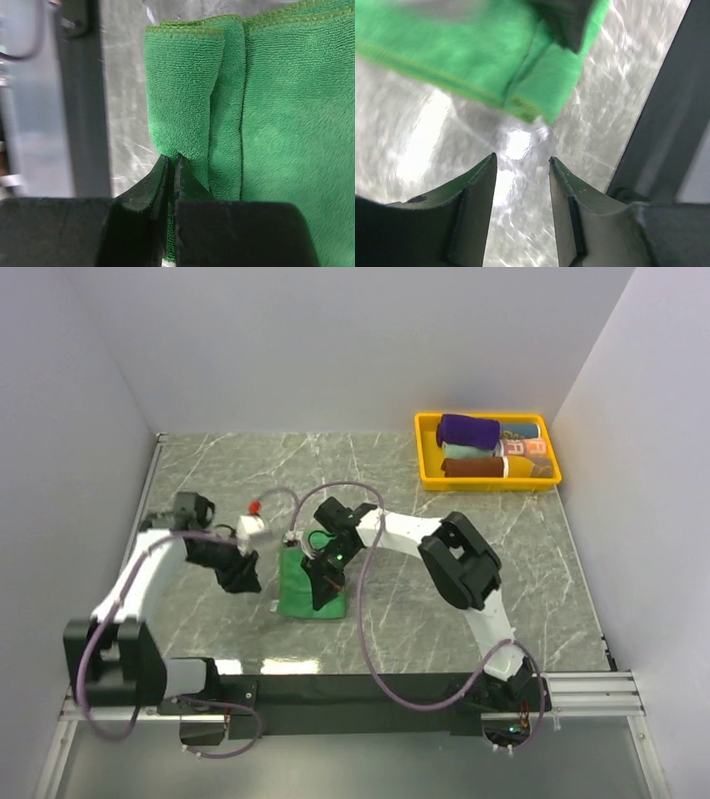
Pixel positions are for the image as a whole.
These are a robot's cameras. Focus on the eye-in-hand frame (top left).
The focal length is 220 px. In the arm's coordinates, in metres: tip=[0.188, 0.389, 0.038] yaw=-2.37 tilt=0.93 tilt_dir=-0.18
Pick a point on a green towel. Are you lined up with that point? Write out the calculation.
Green towel: pixel (288, 111)
Spot straight below the gripper: (195, 152)
Gap right in the image ≈ 0.067 m
Gap up in the image ≈ 0.034 m
Image right, in the arm's axes = (cos(yaw), sin(yaw)) = (cos(-2.37), sin(-2.37)) = (-0.717, -0.697)
Image up, in the arm's axes = (-sin(yaw), cos(yaw)) = (0.697, -0.717)
Move = gap right · image right + gap up · image up = 0.067 · (-0.717, -0.697) + 0.034 · (0.697, -0.717) = (-0.024, -0.071) m
Target = tip + move = (0.188, 0.389) + (-0.024, -0.071) = (0.164, 0.318) m
Distance to move = √((-0.024)² + (-0.071)²) = 0.075 m
Lined up (within 0.02 m)? 0.075 ≥ 0.02, so no
